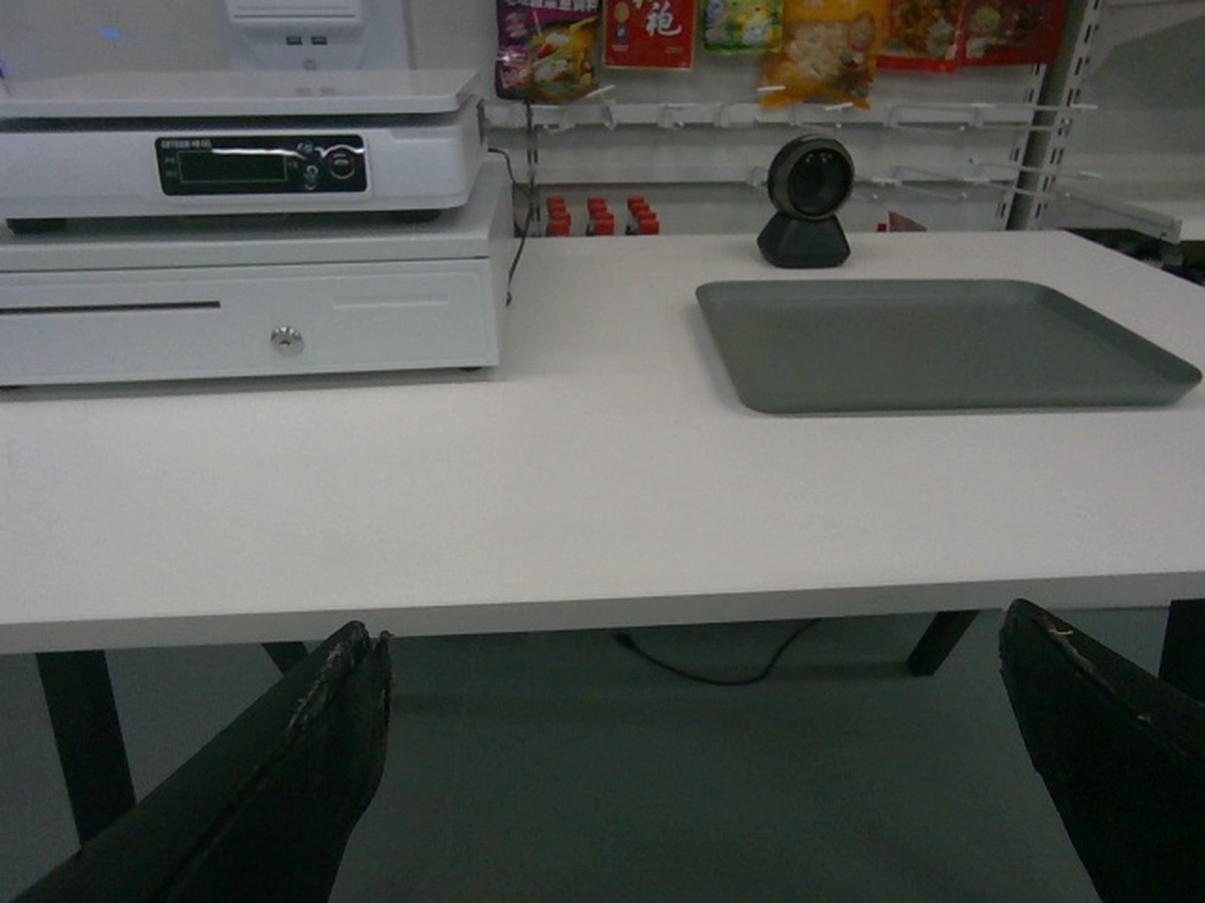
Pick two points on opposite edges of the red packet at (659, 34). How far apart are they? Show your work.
True span: about 14.4 cm
Endpoints: (605, 34), (693, 34)
Span in pixels = 693 - 605 = 88 px
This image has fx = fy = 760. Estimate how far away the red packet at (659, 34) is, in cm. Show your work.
Distance = focal length * true span / span in pixels = 760 * 14.4 / 88 = 124.4 cm
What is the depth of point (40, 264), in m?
0.507
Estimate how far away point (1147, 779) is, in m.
0.076
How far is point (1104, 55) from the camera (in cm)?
130.4
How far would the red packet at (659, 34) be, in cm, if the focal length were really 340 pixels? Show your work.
Distance = focal length * true span / span in pixels = 340 * 14.4 / 88 = 55.6 cm
